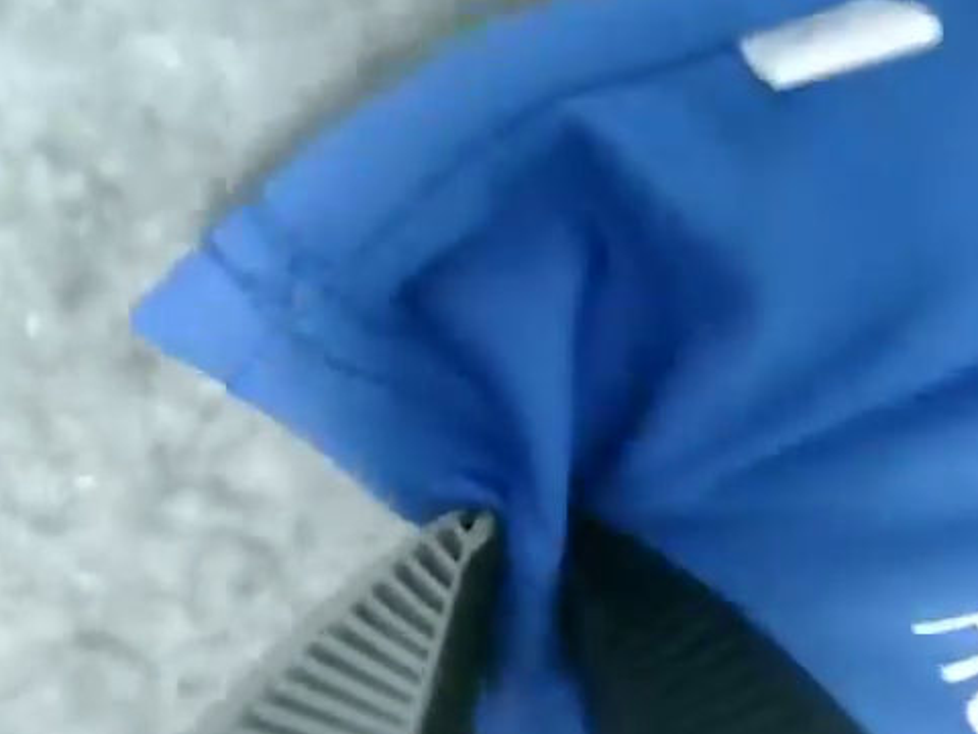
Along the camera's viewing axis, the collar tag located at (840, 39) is 116 millimeters out.
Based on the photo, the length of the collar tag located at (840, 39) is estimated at 23 millimeters.
